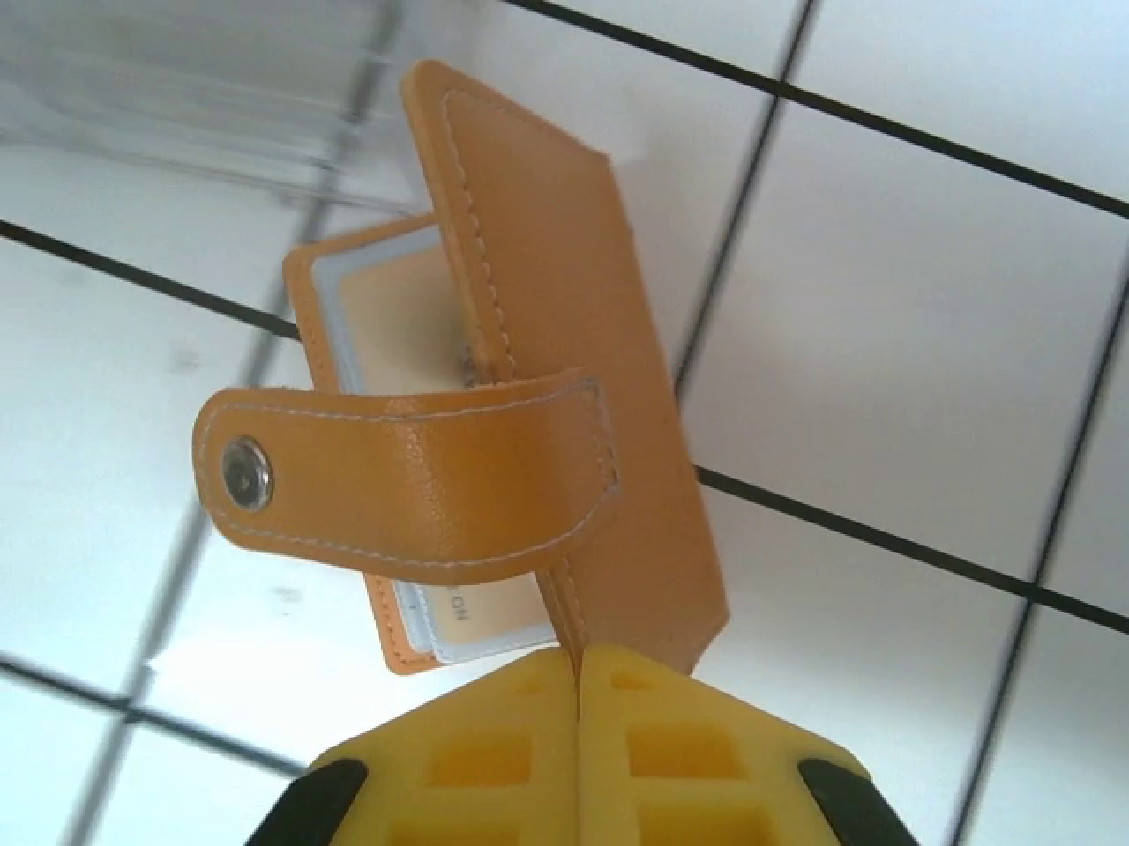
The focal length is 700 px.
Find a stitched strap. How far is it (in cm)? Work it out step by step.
Location: (477, 485)
Opposite edges: (401, 397), (411, 580)
Apparent size = √((411 - 401)² + (580 - 397)²) = 183 px
Actual size ≈ 2.0 cm
Distance = focal length · actual size / apparent size = 700 · 2.0 / 183 = 7.7 cm
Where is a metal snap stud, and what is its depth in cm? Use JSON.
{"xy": [244, 466], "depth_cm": 8.4}
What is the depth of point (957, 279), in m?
0.174
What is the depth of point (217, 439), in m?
0.086
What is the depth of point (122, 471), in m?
0.170
